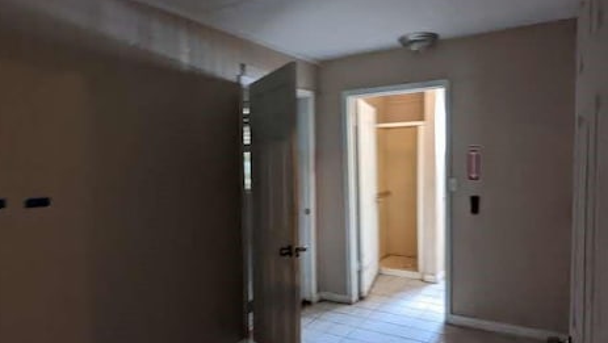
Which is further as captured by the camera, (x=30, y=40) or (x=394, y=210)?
(x=394, y=210)

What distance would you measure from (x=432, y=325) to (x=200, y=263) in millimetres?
1898

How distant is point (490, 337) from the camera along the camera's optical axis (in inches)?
114

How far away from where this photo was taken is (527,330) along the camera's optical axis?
285 cm

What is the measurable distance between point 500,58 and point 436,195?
5.75 ft

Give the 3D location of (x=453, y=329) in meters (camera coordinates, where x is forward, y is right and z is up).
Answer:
(3.07, 1.17, -1.23)

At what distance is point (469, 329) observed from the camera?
9.98ft

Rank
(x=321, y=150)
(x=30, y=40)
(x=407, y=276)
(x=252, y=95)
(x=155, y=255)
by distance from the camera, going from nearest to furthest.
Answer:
(x=30, y=40) → (x=155, y=255) → (x=252, y=95) → (x=321, y=150) → (x=407, y=276)

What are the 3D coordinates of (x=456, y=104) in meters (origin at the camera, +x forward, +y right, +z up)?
(3.07, 1.18, 0.52)

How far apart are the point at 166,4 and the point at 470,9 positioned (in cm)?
181

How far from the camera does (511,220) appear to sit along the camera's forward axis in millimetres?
2876

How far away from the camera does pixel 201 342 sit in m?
2.59

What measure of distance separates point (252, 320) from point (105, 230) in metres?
1.29

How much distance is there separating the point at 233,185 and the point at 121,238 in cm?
85

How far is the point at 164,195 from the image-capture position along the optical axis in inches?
93.9

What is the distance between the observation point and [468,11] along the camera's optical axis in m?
2.48

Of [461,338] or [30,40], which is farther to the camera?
[461,338]

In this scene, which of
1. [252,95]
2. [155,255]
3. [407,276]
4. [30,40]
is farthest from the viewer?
[407,276]

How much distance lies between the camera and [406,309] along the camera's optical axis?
3524 mm

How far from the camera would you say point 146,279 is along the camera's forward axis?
2.28 metres

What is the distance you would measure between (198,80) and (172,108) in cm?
28

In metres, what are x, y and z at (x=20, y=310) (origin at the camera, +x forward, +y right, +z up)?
(1.79, -1.21, -0.60)

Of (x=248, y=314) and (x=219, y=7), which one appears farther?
(x=248, y=314)
